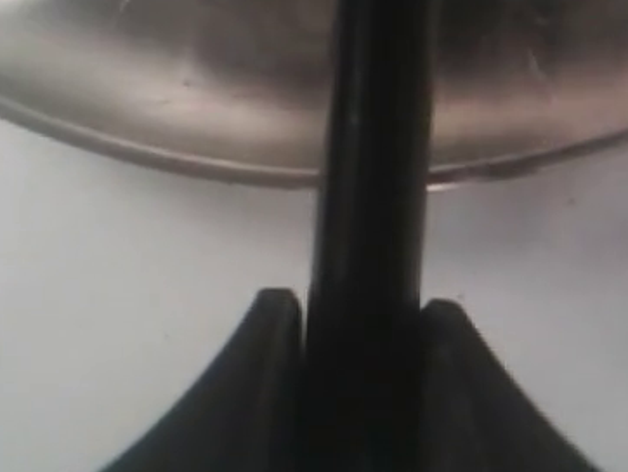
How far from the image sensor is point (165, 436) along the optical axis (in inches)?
3.31

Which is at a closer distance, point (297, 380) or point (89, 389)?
point (297, 380)

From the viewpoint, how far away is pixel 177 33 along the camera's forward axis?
13.9 centimetres

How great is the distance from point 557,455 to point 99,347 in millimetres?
121

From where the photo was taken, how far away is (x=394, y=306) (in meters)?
0.104

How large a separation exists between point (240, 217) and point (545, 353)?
0.204 ft

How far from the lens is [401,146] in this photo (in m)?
0.106

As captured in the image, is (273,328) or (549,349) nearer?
(273,328)

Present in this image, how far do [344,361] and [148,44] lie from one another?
0.220ft

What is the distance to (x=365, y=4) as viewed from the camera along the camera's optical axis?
4.21 inches

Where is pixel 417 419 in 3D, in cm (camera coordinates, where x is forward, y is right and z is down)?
(10.2, 1.2, 2.1)

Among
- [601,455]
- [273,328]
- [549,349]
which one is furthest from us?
[549,349]

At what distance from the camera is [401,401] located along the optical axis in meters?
0.104

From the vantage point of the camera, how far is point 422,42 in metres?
0.107

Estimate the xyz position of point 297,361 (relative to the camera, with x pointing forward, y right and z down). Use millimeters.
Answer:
(98, -2, 14)

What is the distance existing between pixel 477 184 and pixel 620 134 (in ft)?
0.083

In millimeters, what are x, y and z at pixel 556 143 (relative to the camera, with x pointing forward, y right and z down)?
(138, 40, -15)

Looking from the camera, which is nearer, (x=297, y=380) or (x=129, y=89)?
(x=297, y=380)

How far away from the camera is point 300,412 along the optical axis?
0.281ft

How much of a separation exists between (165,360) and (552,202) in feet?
0.271

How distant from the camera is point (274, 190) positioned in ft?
0.508

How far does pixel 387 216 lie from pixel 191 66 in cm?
5.3

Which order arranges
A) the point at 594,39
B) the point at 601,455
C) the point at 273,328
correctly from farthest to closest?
1. the point at 594,39
2. the point at 273,328
3. the point at 601,455
